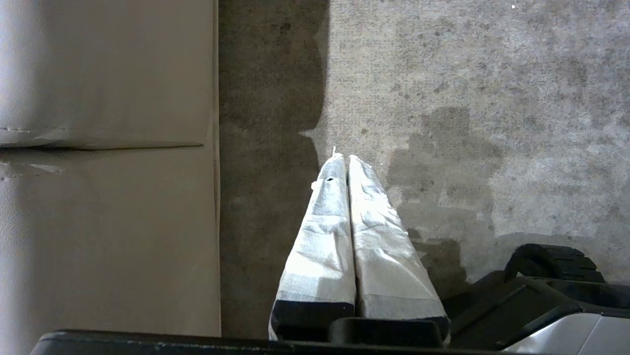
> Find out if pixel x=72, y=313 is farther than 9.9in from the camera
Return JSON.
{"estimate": false}
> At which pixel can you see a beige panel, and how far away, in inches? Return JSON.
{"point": [108, 197], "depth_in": 8}
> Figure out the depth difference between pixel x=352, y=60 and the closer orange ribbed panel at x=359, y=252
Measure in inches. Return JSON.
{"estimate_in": null}
